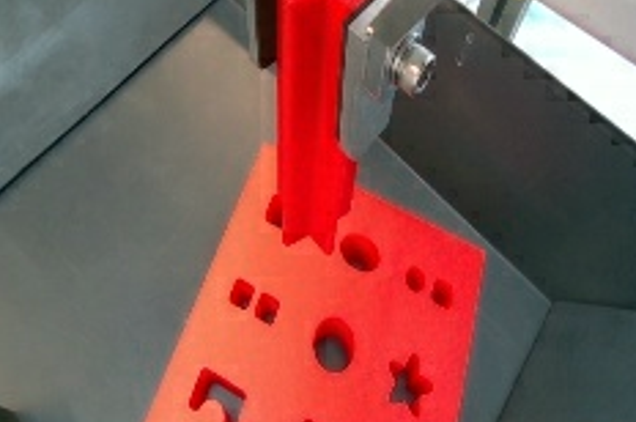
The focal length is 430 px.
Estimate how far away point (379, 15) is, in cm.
10.9
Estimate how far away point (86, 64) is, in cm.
50.5
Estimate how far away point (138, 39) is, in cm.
53.5
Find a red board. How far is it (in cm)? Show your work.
Pixel: (248, 401)
Edges: (198, 304), (455, 414)
Apparent size = sqrt((455 - 198)^2 + (414 - 304)^2) = 280 px
Actual size: about 22.6 cm
Distance = focal length * actual size / apparent size = 430 * 22.6 / 280 = 34.7 cm
